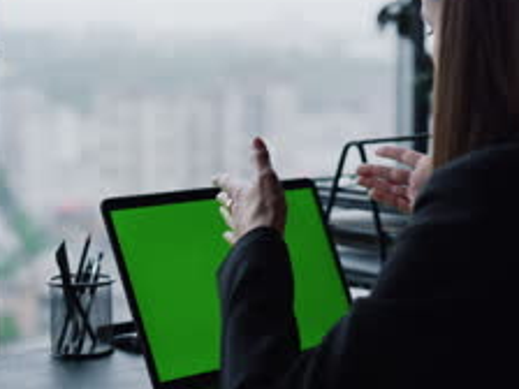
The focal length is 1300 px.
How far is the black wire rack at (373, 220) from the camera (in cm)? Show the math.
Edges: (398, 134), (350, 287)
True span across the view ~ 27.4 cm
Apparent span = sqrt((398 - 350)**2 + (287 - 134)**2) = 160 px
Depth = focal length * true span / apparent span = 1300 * 27.4 / 160 = 222.6 cm
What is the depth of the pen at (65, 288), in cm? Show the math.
Edges: (62, 240), (64, 349)
True span across the view ~ 15.7 cm
Apparent span = sqrt((64 - 62)**2 + (349 - 240)**2) = 109 px
Depth = focal length * true span / apparent span = 1300 * 15.7 / 109 = 187.2 cm
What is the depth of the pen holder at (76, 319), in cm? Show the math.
Edges: (80, 282), (80, 358)
True span across the view ~ 11.1 cm
Apparent span = 358 - 282 = 76 px
Depth = focal length * true span / apparent span = 1300 * 11.1 / 76 = 189.9 cm
